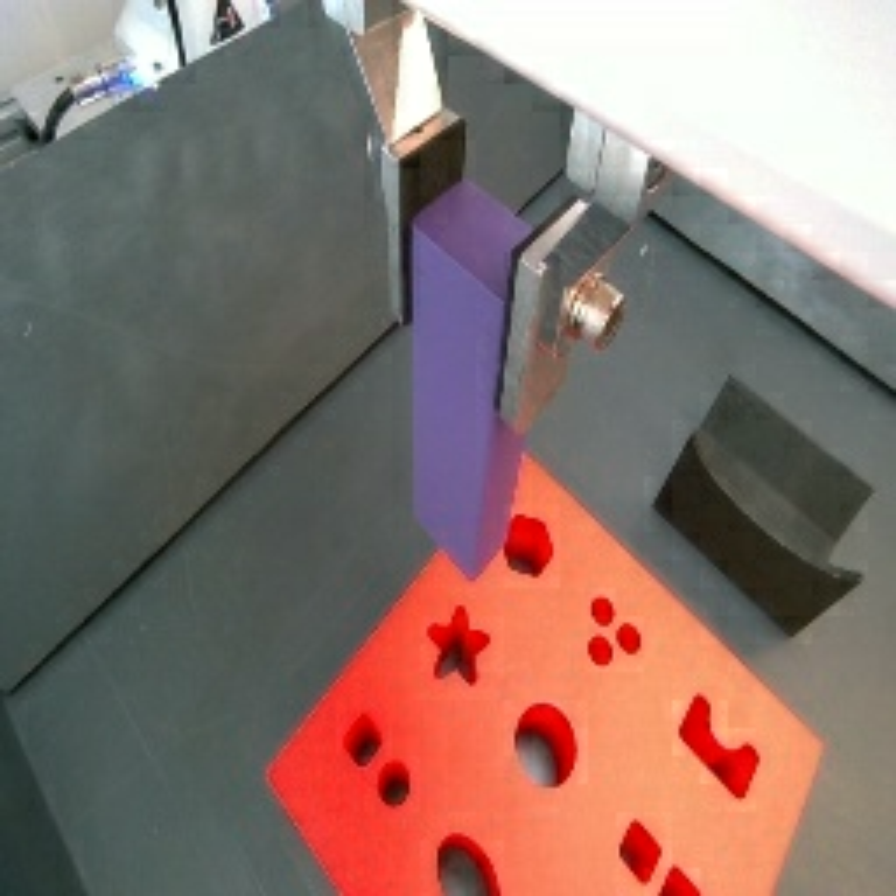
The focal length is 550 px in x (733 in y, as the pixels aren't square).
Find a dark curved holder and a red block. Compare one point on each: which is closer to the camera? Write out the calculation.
Dark curved holder: at (771, 495), depth: about 44.1 cm
Red block: at (561, 719), depth: about 32.4 cm
Compare the depths: 32.4 < 44.1
Closer to the camera: red block
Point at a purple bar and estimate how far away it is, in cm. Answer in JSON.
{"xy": [467, 386], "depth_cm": 15.2}
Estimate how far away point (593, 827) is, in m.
0.294
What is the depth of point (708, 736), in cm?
32.0
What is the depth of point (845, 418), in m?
0.480
